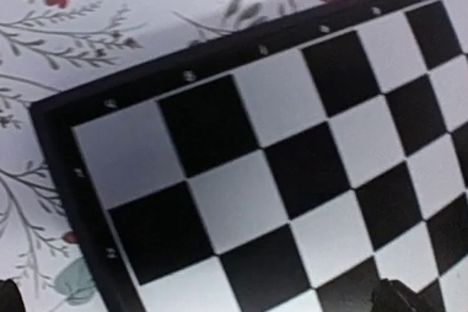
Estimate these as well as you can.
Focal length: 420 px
From the viewpoint of this photo, the black-and-grey checked chessboard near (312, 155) is 164 mm away.
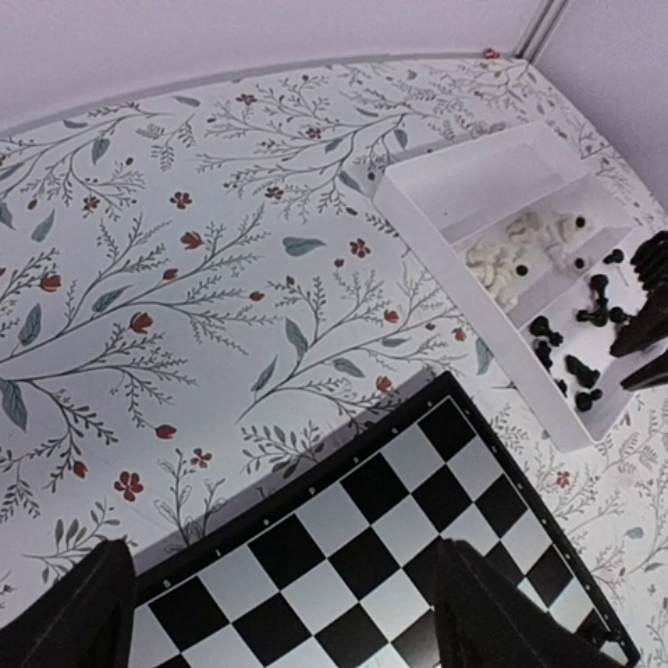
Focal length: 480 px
From the viewpoint of this photo, the white tray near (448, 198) is 399 mm away.
